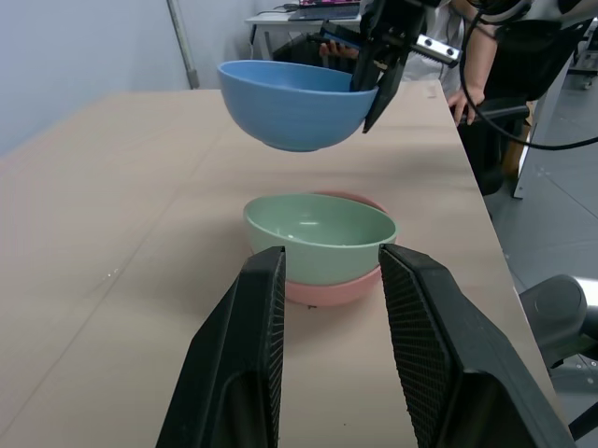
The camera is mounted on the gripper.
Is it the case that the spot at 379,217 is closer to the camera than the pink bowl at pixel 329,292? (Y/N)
N

